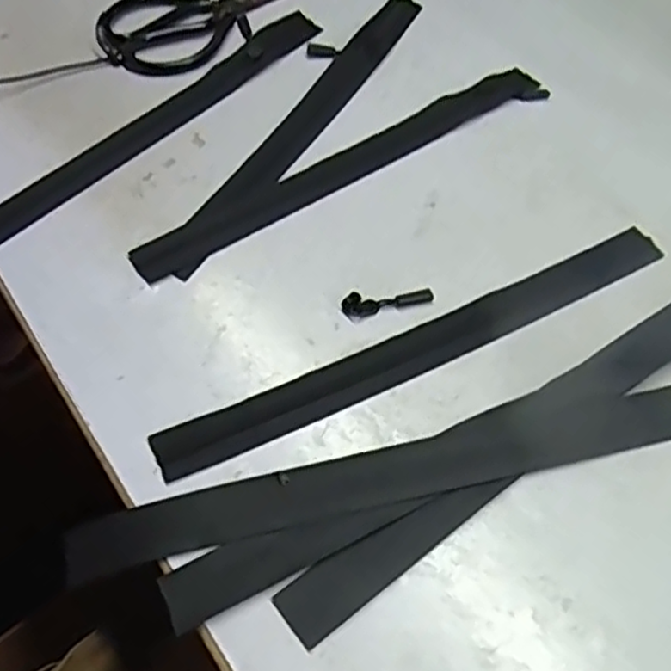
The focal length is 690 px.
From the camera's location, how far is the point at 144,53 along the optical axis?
0.556 metres

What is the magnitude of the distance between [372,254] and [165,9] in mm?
302

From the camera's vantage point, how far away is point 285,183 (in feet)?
1.618

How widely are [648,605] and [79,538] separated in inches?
11.49

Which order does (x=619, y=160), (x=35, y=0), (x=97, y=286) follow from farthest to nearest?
(x=35, y=0) → (x=619, y=160) → (x=97, y=286)

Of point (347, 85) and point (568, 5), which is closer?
point (347, 85)

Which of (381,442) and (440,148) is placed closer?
(381,442)

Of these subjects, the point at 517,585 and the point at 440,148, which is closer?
the point at 517,585

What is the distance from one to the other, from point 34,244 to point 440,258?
0.269m

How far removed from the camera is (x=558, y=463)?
38.6 cm

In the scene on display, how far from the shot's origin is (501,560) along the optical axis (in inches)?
14.02

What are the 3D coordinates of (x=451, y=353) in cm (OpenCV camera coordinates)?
(7.1, 1.1, 42.2)

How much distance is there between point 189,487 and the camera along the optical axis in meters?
0.369

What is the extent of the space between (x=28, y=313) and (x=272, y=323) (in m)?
0.149

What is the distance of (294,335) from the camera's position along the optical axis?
422mm

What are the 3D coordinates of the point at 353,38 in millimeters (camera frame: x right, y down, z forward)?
(15, -248, 573)

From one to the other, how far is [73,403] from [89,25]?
0.336 metres

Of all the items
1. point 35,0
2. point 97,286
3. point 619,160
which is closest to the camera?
point 97,286

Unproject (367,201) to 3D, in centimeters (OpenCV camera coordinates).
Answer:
(2.3, -9.5, 48.6)

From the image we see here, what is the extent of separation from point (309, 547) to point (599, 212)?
313 mm

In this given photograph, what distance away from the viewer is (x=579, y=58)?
57.9cm

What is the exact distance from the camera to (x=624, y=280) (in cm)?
45.4

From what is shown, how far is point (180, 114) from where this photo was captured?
52.8 cm
